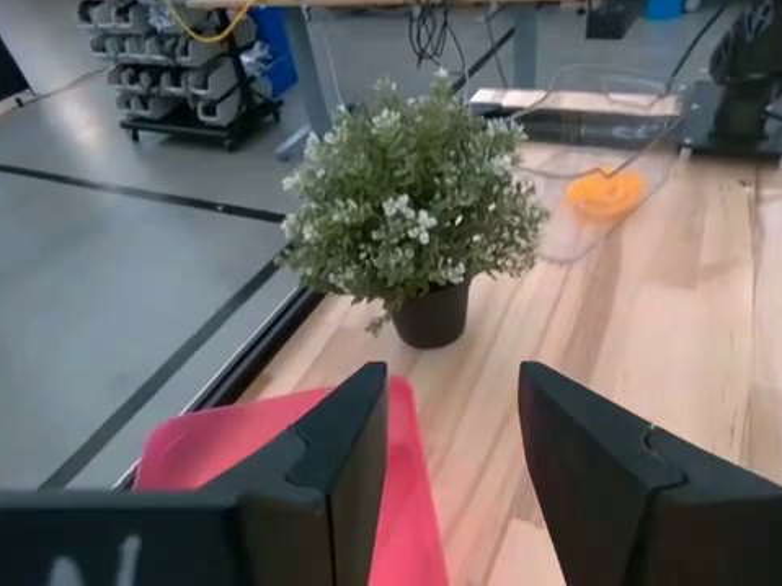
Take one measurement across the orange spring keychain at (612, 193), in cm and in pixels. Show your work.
Actual span ~ 8.9 cm
Edge pixels: (567, 193), (644, 193)
Apparent span = 644 - 567 = 77 px
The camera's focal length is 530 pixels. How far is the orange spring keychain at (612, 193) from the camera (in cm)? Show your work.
Distance from the camera = focal length * actual span / apparent span = 530 * 8.9 / 77 = 61.3 cm
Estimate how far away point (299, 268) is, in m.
0.401
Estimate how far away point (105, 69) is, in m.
4.668
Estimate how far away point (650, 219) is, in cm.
59.4
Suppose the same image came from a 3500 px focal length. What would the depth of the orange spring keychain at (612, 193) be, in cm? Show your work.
Distance from the camera = focal length * actual span / apparent span = 3500 * 8.9 / 77 = 404.5 cm
